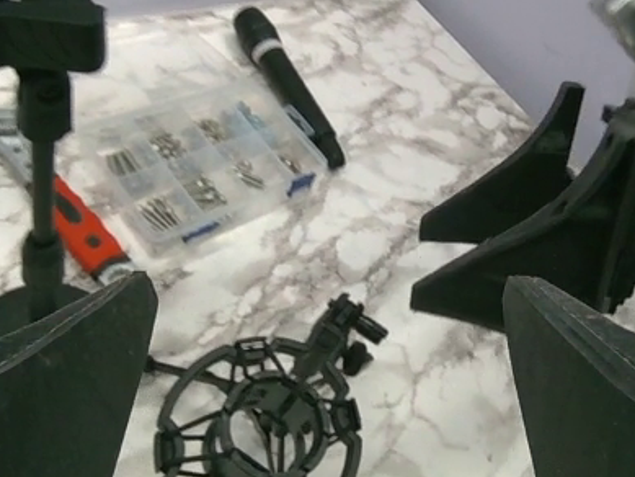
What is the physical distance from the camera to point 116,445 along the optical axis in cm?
13.1

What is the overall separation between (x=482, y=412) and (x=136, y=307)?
0.493 meters

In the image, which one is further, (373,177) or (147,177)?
(373,177)

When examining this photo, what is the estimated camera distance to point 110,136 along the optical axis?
0.622 meters

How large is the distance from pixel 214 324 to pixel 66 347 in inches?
17.34

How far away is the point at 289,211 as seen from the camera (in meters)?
0.641

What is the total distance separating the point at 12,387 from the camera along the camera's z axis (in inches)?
3.59

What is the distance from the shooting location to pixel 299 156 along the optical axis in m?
0.682

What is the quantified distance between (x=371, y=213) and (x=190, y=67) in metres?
0.262

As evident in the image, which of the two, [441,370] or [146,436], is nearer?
[146,436]

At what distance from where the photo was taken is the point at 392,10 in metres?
0.931

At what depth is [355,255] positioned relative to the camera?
2.081 ft

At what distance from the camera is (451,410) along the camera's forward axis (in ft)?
1.851

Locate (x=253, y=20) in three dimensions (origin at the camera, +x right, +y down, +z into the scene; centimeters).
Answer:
(-7.4, -25.4, 74.0)

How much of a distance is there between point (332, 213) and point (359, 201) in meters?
0.039

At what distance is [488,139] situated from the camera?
0.820m

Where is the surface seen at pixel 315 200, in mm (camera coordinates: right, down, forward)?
(-1, -40, 661)

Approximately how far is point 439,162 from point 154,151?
332 millimetres

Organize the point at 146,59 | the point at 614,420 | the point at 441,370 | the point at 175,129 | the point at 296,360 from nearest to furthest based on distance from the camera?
the point at 614,420, the point at 296,360, the point at 441,370, the point at 175,129, the point at 146,59

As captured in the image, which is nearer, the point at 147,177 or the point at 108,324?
the point at 108,324

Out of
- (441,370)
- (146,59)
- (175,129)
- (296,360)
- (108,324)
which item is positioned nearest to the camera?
(108,324)

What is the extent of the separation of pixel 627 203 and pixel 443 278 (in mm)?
85

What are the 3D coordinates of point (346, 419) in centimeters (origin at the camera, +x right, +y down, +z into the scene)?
(1.5, 9.0, 32.3)
